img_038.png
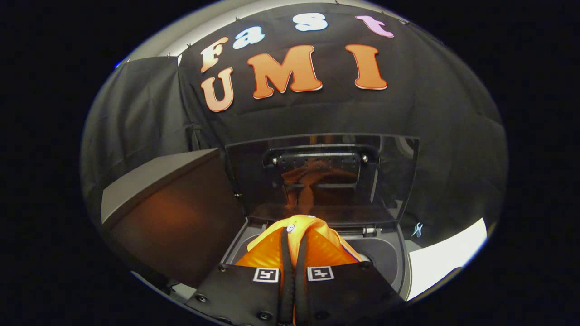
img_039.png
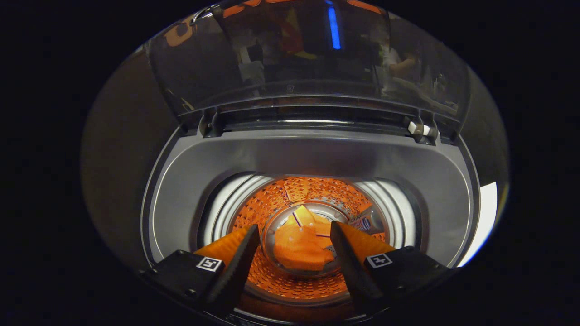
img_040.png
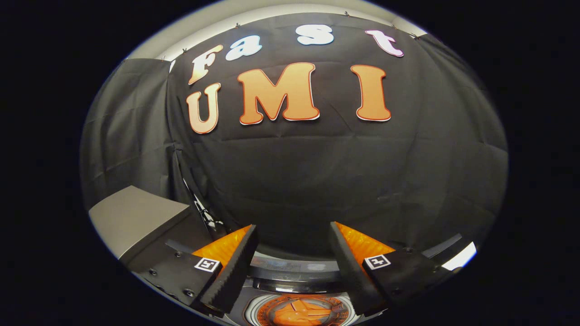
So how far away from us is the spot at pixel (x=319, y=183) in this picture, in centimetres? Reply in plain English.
68.7 centimetres or so.
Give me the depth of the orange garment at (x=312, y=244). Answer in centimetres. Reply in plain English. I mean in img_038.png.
10.2 centimetres or so.
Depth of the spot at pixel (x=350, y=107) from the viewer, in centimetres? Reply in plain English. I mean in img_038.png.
Approximately 62.4 centimetres.
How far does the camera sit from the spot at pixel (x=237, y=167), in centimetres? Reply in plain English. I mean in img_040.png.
It's roughly 78.7 centimetres from the lens.
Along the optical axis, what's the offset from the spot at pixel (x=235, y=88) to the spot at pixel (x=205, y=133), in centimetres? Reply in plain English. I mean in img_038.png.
Roughly 31.7 centimetres.
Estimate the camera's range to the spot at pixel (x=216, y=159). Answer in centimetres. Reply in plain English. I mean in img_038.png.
Close to 31.1 centimetres.
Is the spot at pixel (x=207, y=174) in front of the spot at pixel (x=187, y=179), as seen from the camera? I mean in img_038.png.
nope
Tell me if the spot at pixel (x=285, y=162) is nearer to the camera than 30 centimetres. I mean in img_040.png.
nope
